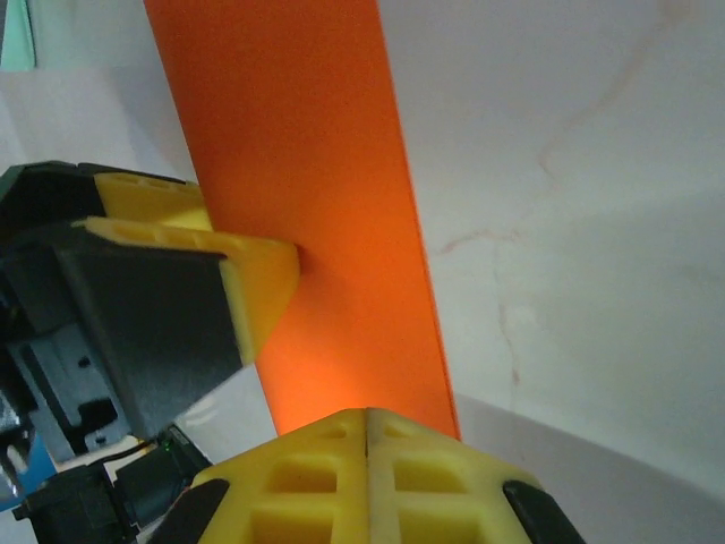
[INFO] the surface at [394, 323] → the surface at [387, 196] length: 3.8 centimetres
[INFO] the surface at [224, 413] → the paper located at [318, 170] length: 23.5 centimetres
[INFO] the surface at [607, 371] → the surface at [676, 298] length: 2.1 centimetres
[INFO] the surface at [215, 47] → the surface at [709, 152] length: 13.5 centimetres
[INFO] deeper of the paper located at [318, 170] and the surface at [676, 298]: the paper located at [318, 170]
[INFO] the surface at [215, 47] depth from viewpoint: 14.1 centimetres
